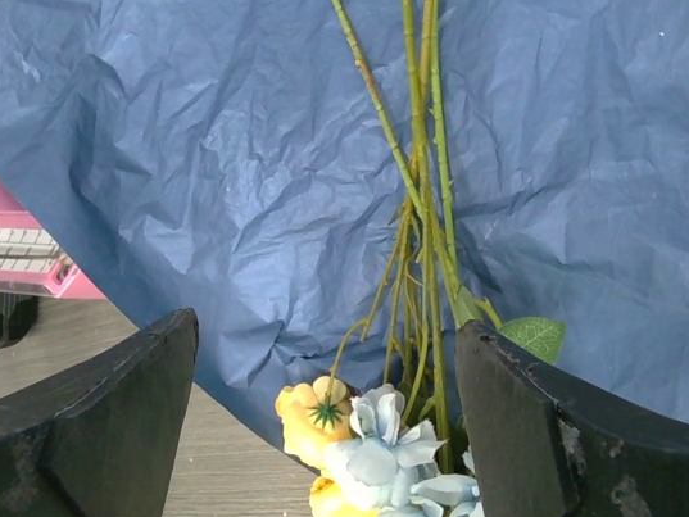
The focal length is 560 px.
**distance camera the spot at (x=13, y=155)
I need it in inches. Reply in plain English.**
In camera coordinates, the spot at (x=13, y=155) has a depth of 14.2 in.

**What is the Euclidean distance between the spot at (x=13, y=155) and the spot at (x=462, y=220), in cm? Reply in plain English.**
As the crow flies, the spot at (x=13, y=155) to the spot at (x=462, y=220) is 29.4 cm.

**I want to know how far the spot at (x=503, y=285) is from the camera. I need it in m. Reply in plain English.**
The camera sees the spot at (x=503, y=285) at a depth of 0.339 m.

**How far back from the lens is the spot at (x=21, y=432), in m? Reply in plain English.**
The spot at (x=21, y=432) appears at a camera distance of 0.069 m.

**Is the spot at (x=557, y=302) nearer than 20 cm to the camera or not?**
No.

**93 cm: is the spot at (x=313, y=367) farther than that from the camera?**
No.

